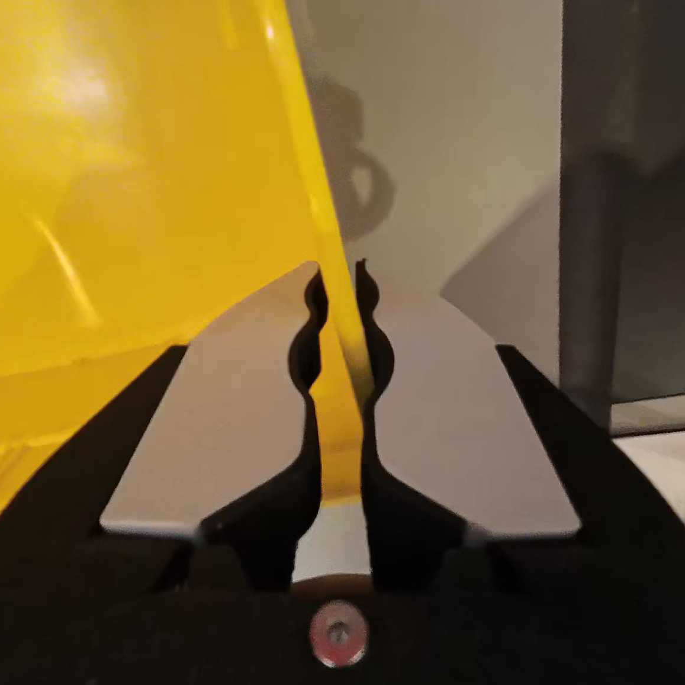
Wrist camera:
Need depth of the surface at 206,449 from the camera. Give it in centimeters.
About 7.5 cm.
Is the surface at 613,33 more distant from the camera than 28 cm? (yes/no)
No.
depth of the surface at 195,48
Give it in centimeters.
About 15.4 cm.
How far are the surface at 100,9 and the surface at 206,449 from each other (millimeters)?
About 158 mm.
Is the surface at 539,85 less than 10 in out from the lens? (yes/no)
Yes.
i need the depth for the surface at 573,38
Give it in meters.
About 0.152 m.
